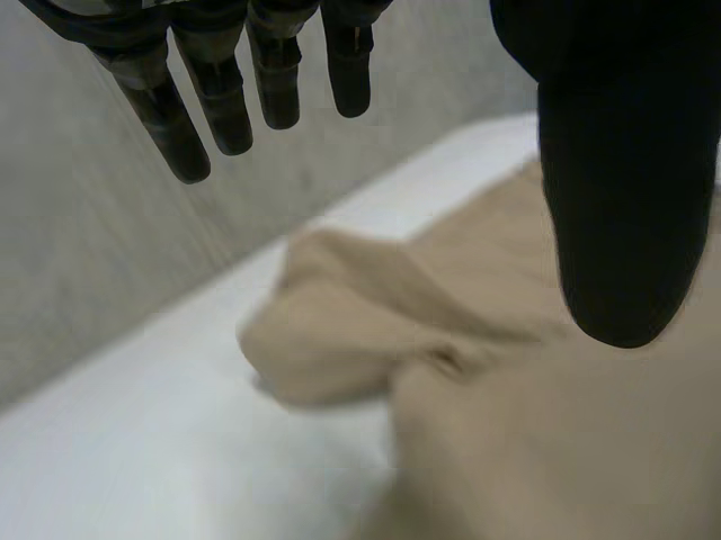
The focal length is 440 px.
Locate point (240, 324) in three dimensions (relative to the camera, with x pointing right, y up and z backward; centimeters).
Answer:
(-14.9, -6.3, -54.6)

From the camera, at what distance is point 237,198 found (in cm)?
74.3

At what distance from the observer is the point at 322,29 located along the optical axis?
78.4 cm

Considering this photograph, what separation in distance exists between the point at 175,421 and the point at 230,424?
0.076 meters

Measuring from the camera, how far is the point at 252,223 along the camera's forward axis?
76.5 centimetres

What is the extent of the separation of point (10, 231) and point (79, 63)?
24.2 cm

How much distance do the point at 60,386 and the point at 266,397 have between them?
38.3 centimetres

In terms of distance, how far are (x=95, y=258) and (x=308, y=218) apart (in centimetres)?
35.3

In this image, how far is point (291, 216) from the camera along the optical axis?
31.74 inches

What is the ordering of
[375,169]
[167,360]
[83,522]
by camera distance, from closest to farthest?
[83,522], [167,360], [375,169]

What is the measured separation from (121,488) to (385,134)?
2.463 feet

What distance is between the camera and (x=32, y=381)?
61.1 cm

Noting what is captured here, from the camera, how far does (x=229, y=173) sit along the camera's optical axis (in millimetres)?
729

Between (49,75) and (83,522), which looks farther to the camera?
(49,75)

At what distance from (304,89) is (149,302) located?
17.67 inches

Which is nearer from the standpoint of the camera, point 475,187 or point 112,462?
point 112,462

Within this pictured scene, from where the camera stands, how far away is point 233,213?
2.436 feet

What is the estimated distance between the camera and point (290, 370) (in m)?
0.378

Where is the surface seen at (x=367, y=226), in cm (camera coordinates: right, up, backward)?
(0.9, 7.1, -66.8)

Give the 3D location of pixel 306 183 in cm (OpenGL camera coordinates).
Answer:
(-10.0, 16.6, -81.5)

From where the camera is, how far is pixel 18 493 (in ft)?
1.364

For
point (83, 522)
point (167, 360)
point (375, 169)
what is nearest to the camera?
point (83, 522)
